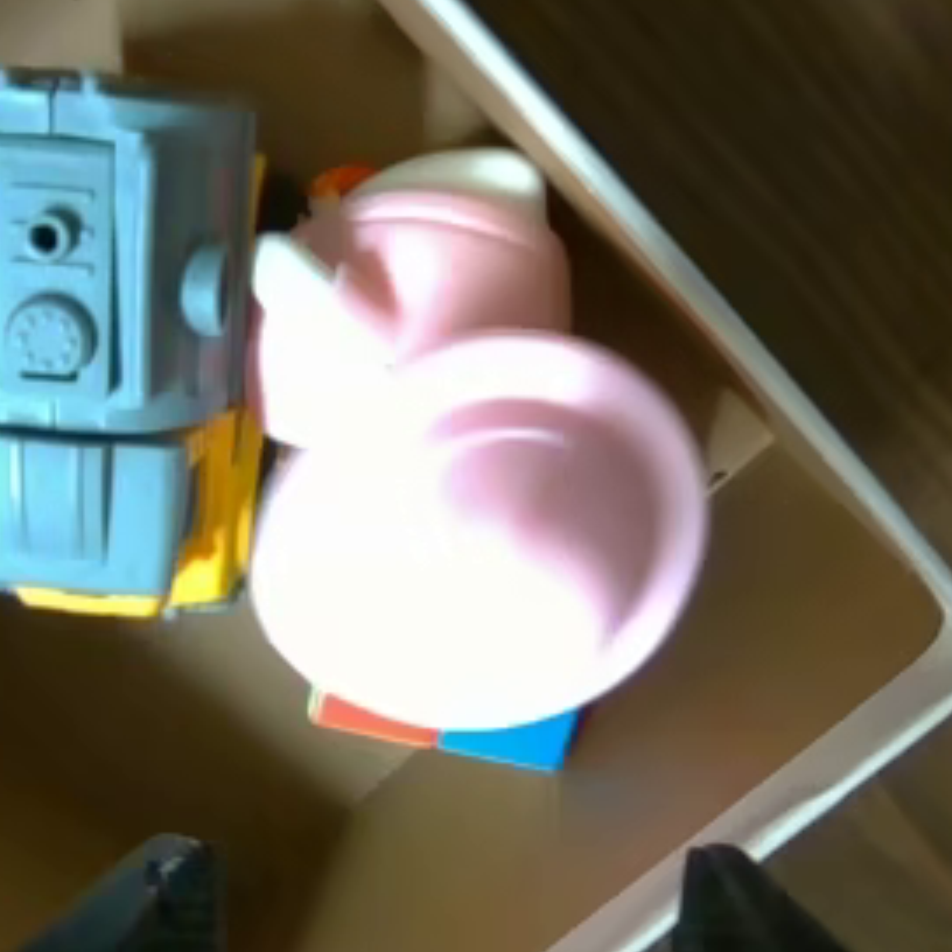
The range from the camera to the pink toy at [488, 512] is 0.16 m.
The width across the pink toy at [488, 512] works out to 0.07 m.
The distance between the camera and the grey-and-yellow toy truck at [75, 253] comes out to 0.16 m.
